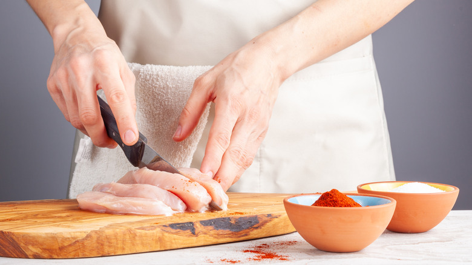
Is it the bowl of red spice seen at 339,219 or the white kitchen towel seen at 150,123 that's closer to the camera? The bowl of red spice
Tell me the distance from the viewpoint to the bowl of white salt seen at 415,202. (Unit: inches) 31.7 inches
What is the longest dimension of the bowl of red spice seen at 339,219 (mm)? 104 millimeters
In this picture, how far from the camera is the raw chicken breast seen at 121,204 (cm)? 86.6 centimeters
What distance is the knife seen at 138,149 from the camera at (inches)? 38.2 inches
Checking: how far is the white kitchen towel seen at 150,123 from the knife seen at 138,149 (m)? 0.125 meters
